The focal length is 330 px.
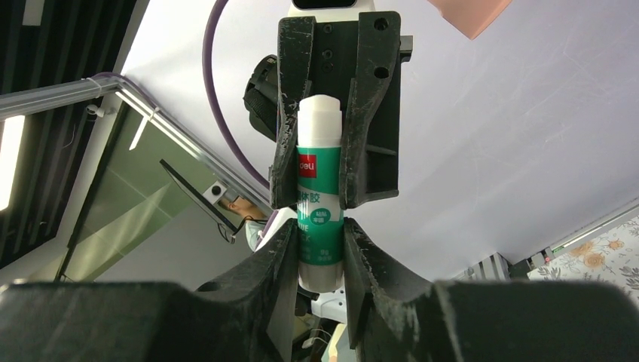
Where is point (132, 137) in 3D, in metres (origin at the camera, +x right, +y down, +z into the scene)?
(-1.709, -0.422, 2.904)

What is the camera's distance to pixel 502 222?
684mm

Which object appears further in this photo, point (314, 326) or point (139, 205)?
point (139, 205)

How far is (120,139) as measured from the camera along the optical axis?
9.661 ft

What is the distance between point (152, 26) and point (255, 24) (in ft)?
0.803

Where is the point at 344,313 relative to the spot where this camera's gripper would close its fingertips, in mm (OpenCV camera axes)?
(34, 175, 340)

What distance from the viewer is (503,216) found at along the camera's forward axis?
2.221ft

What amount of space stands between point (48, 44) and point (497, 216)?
8.074ft

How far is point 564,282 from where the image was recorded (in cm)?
3.4

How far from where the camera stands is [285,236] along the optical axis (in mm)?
117

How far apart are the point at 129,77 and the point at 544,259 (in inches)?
38.68

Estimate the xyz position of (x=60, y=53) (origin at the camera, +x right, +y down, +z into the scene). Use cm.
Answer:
(-161.8, -80.8, 199.1)

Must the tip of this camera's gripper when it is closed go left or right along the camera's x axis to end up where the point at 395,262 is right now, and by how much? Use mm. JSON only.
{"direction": "right", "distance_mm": 21}

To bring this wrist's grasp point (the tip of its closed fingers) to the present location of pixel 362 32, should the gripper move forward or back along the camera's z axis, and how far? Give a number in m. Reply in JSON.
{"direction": "forward", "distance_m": 0.022}

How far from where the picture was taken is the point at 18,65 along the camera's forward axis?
1.802 m

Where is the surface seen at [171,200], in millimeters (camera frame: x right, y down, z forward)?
(-1458, 157, 3131)

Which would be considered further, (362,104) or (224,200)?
(224,200)

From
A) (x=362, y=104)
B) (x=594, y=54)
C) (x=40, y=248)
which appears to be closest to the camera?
(x=362, y=104)

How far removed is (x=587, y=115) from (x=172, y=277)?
227.0 centimetres

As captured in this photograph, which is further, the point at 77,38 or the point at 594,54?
the point at 77,38

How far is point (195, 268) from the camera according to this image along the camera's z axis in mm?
2256

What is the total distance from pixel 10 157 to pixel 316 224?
2.898 meters

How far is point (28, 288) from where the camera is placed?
0.113ft

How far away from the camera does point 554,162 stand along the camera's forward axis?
59.9 centimetres

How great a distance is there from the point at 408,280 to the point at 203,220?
2702 mm

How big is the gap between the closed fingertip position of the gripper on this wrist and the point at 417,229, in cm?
64.5

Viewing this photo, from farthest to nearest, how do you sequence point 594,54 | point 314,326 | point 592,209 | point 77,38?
1. point 314,326
2. point 77,38
3. point 592,209
4. point 594,54
